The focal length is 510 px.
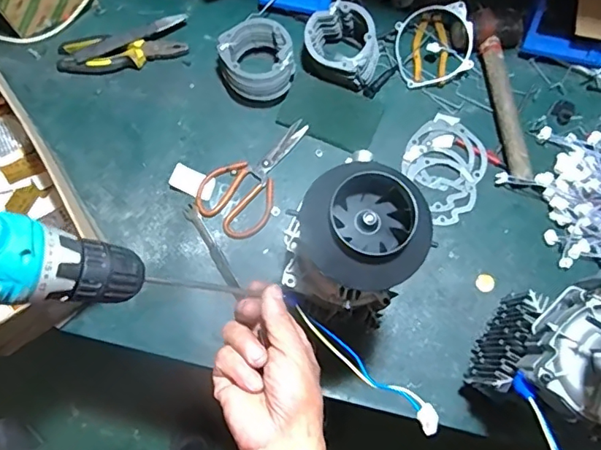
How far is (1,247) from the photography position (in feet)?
0.903

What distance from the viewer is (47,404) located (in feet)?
4.385

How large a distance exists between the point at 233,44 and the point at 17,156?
352mm

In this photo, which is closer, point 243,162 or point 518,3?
point 243,162

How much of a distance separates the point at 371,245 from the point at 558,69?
582 millimetres

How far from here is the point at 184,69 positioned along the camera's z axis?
31.98 inches

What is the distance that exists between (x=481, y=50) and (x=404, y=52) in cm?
11.6

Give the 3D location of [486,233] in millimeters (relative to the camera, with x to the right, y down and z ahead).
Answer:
(266, 11, 737)

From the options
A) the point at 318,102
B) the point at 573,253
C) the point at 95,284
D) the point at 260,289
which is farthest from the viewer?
the point at 318,102

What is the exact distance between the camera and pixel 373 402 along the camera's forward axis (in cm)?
67.2

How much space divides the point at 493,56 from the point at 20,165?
0.712 meters

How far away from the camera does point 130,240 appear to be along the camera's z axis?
73.8cm

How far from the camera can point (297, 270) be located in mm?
499

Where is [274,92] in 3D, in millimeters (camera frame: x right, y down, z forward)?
(-39, -196, 759)

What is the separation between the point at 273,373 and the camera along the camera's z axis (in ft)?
1.346

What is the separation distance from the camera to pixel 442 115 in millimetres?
776

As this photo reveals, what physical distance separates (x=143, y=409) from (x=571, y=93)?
1.205 metres

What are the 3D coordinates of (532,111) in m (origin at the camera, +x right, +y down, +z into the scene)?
(0.350, -0.171, 0.776)

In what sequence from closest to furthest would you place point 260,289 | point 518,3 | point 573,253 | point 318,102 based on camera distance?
point 260,289
point 573,253
point 318,102
point 518,3

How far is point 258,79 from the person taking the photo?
73.7 cm

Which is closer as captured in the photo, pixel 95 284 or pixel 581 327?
pixel 95 284

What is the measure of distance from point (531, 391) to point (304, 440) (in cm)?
24.7

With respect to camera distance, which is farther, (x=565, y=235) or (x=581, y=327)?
(x=565, y=235)
